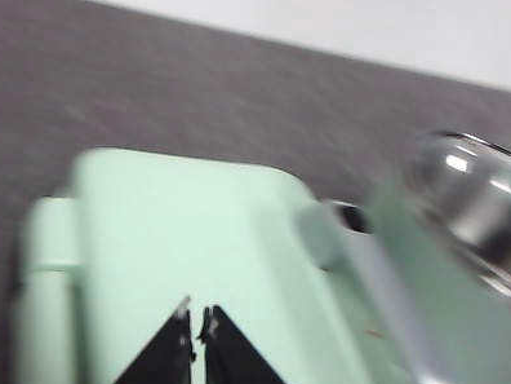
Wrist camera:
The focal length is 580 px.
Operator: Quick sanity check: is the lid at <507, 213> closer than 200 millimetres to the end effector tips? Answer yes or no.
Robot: No
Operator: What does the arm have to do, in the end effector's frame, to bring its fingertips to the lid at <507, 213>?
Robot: 182 millimetres right, then 66 millimetres down, then 215 millimetres forward
